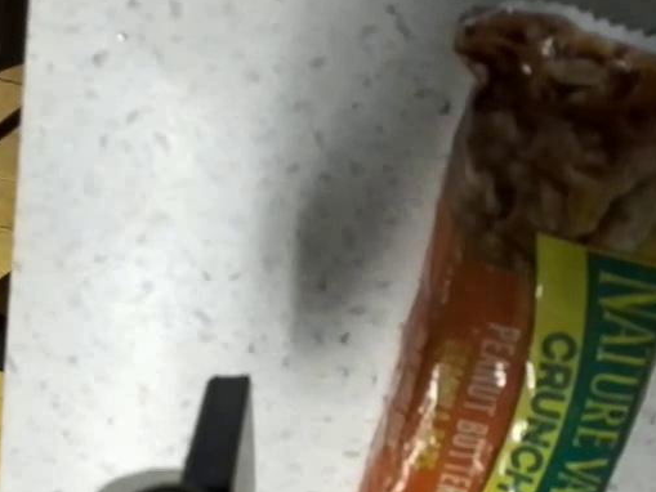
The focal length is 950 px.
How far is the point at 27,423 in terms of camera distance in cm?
19.7

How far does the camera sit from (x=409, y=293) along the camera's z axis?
18.0 centimetres

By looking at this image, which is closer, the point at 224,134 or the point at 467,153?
the point at 467,153

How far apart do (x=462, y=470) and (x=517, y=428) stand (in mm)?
13

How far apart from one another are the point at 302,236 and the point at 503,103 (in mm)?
49

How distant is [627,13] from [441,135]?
3.7 cm

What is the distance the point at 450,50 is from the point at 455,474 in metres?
0.074

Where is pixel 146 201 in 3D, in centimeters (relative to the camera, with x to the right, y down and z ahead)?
(-3.5, -0.8, 18.0)

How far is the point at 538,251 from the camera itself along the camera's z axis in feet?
0.486

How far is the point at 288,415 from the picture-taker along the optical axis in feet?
0.625

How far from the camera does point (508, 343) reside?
153mm

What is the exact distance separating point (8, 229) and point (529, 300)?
110.4 centimetres

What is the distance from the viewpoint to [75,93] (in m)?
0.175

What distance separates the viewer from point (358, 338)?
184mm

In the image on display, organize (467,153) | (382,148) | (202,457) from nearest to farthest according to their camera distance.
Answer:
1. (202,457)
2. (467,153)
3. (382,148)

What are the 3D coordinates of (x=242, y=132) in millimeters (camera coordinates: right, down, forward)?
(-16, -21, 174)

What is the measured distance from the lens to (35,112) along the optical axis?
177 millimetres

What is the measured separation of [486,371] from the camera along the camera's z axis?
0.156m

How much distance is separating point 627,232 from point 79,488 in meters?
0.126

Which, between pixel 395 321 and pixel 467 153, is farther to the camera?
pixel 395 321

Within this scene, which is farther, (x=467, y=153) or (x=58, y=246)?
(x=58, y=246)

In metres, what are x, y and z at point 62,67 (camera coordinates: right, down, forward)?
(-0.048, -0.032, 0.174)

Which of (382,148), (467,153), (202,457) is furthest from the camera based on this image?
(382,148)
